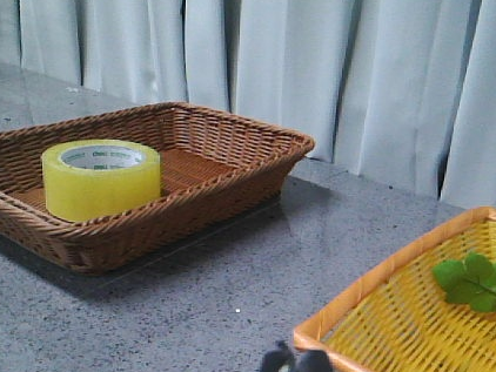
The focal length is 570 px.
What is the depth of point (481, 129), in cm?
65.0
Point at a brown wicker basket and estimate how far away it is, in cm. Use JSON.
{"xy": [212, 146], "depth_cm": 73.6}
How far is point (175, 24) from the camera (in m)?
0.869
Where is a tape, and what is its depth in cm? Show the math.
Pixel: (94, 176)
Edges: (43, 184), (160, 173)
Span in the image = sqrt((160 - 43)^2 + (184 - 173)^2) = 118 px
Actual span ≈ 10.7 cm
Depth = focal length * actual span / span in the image = 570 * 10.7 / 118 = 51.7 cm
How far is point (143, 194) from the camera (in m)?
0.556
